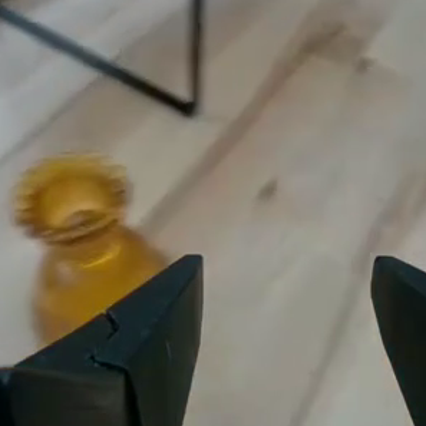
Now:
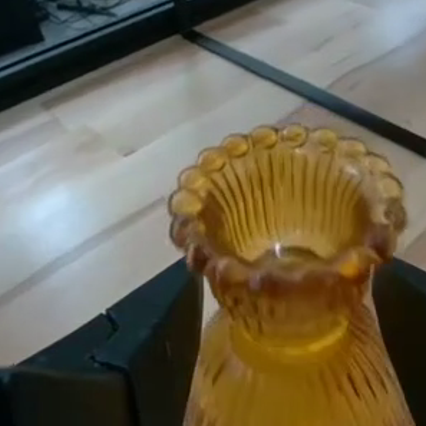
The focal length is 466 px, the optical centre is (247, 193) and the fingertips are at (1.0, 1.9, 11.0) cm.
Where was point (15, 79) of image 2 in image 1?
out of view
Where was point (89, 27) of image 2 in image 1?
out of view
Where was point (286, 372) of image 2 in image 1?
[96, 274]
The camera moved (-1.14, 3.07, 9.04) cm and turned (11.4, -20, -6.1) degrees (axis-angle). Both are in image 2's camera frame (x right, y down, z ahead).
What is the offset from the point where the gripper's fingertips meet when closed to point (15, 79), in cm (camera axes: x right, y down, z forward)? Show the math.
Same point in image 1: out of view, so can't triangulate
Estimated depth ≈ 28.0 cm
Right of the camera ≈ -14.1 cm
Down from the camera ≈ -6.9 cm
From the fingertips = (right, down, depth) - fingertips = (-14.1, -6.9, 28.0) - (1.0, 1.9, 11.0) = (-15.1, -8.8, 17.0) cm
Would the fingertips close on that exact spot? no
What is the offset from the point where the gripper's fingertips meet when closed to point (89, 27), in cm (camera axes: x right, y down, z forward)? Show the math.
Same point in image 1: out of view, so can't triangulate
Estimated depth ≈ 31.3 cm
Right of the camera = (x - centre x) * depth / focal length = (89 - 247) * 31.3 / 466 = -10.6 cm
Down from the camera = (y - centre y) * depth / focal length = (27 - 193) * 31.3 / 466 = -11.1 cm
From the fingertips = (right, down, depth) - fingertips = (-10.6, -11.1, 31.3) - (1.0, 1.9, 11.0) = (-11.6, -13.0, 20.3) cm
Would the fingertips close on that exact spot? no
